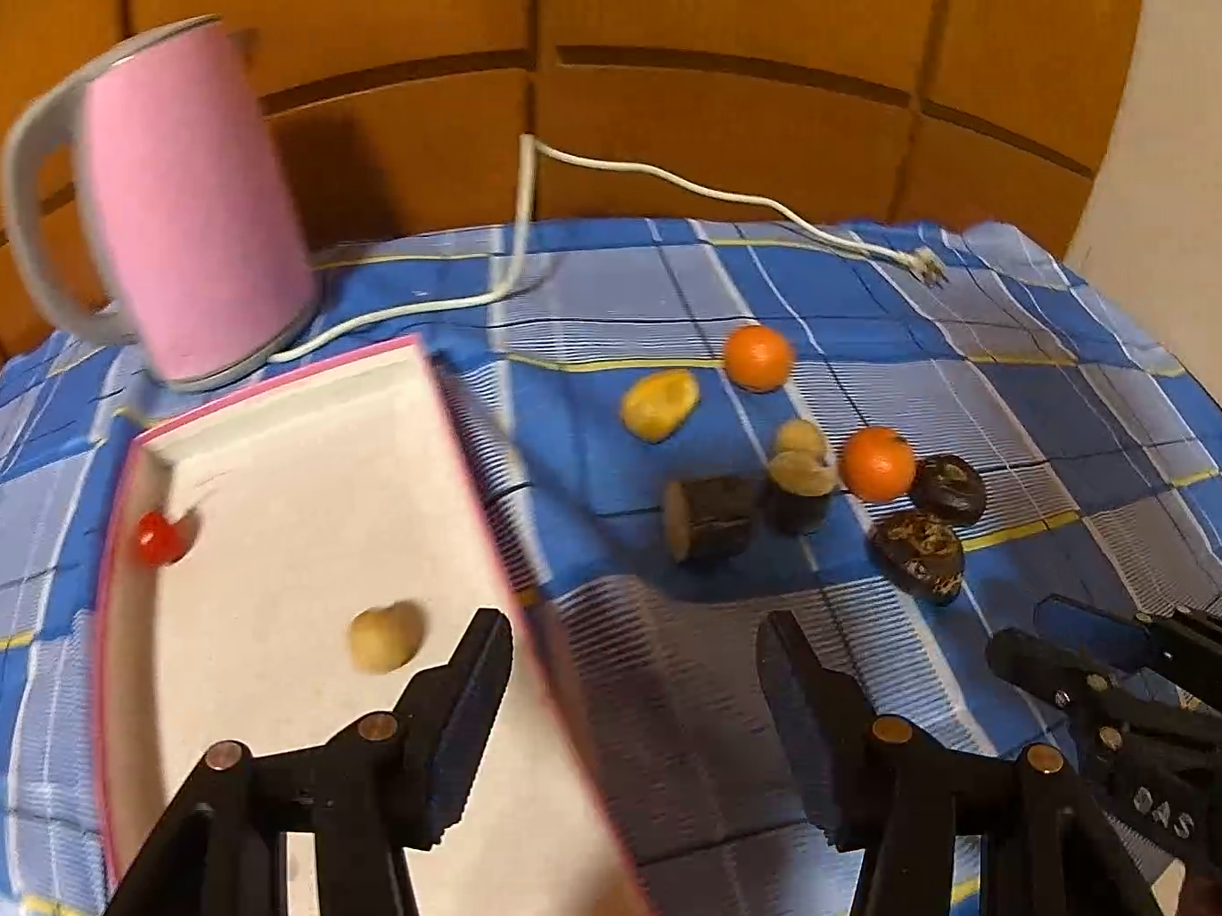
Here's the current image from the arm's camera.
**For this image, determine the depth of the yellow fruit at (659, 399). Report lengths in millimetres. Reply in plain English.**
The yellow fruit at (659, 399) sits 264 millimetres from the camera.

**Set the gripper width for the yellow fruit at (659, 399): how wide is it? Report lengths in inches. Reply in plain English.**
The width across the yellow fruit at (659, 399) works out to 1.2 inches.

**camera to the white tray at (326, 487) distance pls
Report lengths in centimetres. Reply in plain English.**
The camera sees the white tray at (326, 487) at a depth of 23.8 centimetres.

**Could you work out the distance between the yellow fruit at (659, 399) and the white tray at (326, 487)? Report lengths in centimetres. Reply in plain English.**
The Euclidean distance from the yellow fruit at (659, 399) to the white tray at (326, 487) measures 16.9 centimetres.

